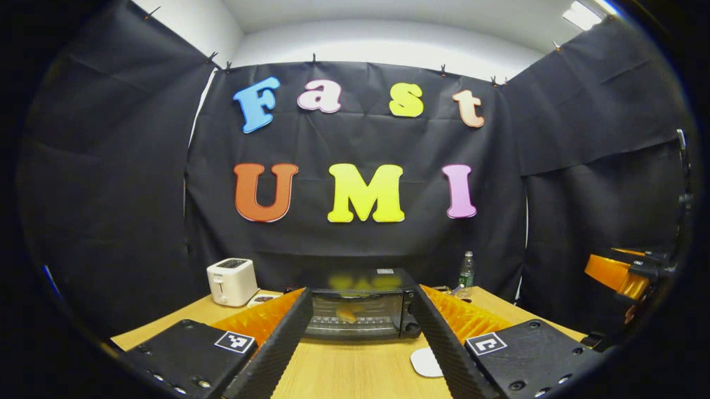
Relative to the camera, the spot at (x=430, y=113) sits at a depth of 1006 mm.
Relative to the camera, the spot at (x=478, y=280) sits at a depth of 883 mm.
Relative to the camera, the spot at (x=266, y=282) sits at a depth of 846 mm.
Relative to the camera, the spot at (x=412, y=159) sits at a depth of 966 mm.
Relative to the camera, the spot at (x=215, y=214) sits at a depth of 856 mm.
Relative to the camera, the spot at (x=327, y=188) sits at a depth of 914 mm.
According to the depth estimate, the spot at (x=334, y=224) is 893 mm from the camera.
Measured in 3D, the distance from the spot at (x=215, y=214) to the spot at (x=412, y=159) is 931 mm.
